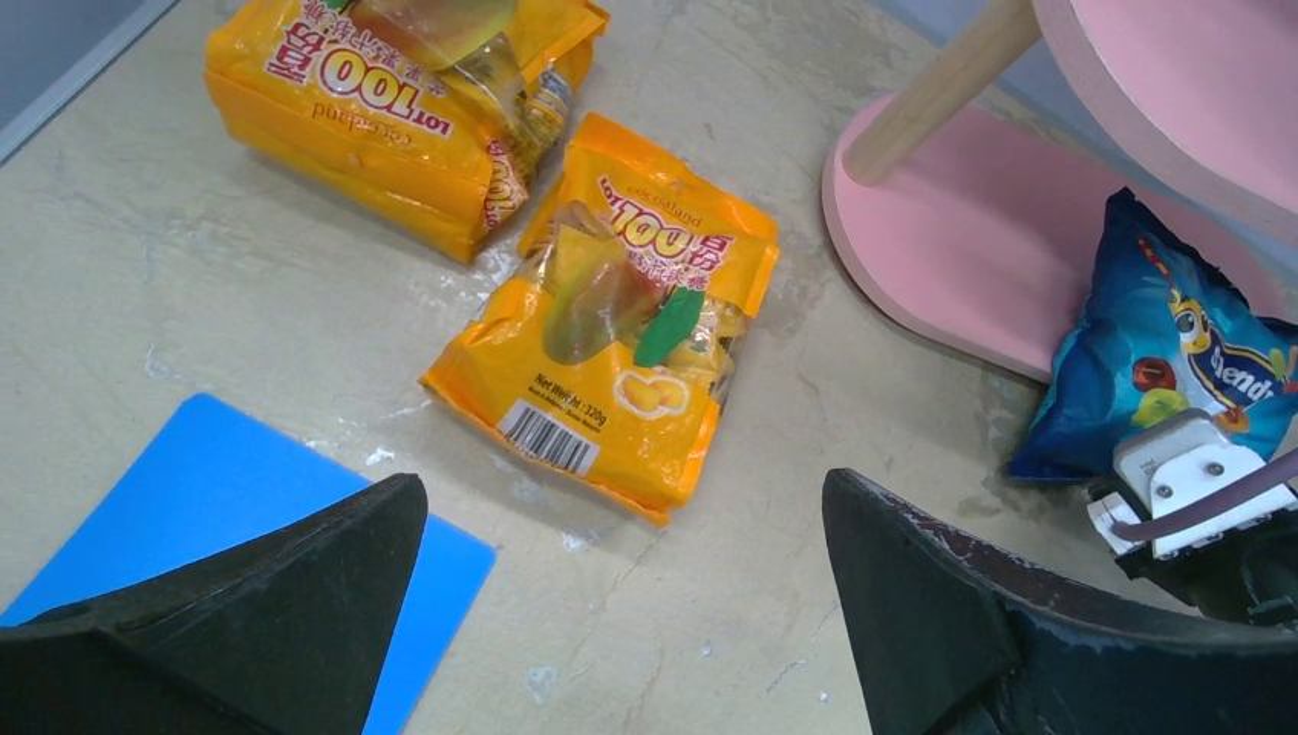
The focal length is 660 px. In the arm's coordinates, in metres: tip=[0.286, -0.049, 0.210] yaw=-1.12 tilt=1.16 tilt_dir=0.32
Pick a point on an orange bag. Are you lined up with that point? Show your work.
Orange bag: pixel (588, 368)
Spot straight below the gripper: (528, 541)
Offset right in the picture: about 0.014 m
Offset up in the picture: about 0.071 m
Picture right, in the arm's axes = (cos(yaw), sin(yaw)) = (cos(-1.12), sin(-1.12)) = (0.436, -0.900)
Picture up, in the arm's axes = (-sin(yaw), cos(yaw)) = (0.900, 0.436)
Move = offset right * picture right + offset up * picture up = 0.014 * (0.436, -0.900) + 0.071 * (0.900, 0.436) = (0.070, 0.018) m
New position = tip + move = (0.286, -0.049) + (0.070, 0.018) = (0.356, -0.031) m
Length of the move = sqrt(0.070^2 + 0.018^2) = 0.072 m
Lined up (within 0.02 m)? 0.072 >= 0.02, so no
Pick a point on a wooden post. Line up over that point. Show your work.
Wooden post: pixel (1003, 31)
Spot straight below the gripper: (528, 541)
Offset right in the picture: about 0.181 m
Offset up in the picture: about 0.217 m
Picture right, in the arm's axes = (cos(yaw), sin(yaw)) = (cos(-1.12), sin(-1.12)) = (0.436, -0.900)
Picture up, in the arm's axes = (-sin(yaw), cos(yaw)) = (0.900, 0.436)
Move = offset right * picture right + offset up * picture up = 0.181 * (0.436, -0.900) + 0.217 * (0.900, 0.436) = (0.274, -0.068) m
New position = tip + move = (0.286, -0.049) + (0.274, -0.068) = (0.560, -0.117) m
Length of the move = sqrt(0.274^2 + (-0.068)^2) = 0.282 m
Lined up to begin with (within 0.02 m)? 0.282 >= 0.02, so no
